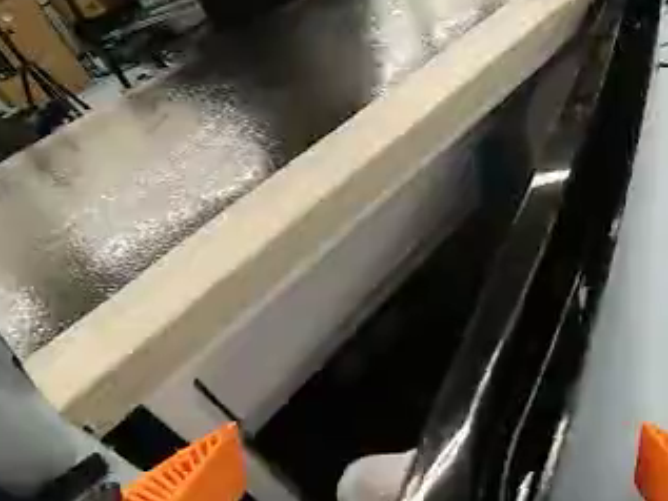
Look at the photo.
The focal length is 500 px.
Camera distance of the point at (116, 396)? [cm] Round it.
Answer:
21 cm
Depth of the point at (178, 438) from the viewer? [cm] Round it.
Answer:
23 cm
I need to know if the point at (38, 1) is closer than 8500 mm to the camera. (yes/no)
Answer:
yes
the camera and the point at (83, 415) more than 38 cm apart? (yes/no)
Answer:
no
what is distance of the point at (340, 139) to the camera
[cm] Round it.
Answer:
30 cm
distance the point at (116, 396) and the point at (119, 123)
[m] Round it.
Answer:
0.31 m
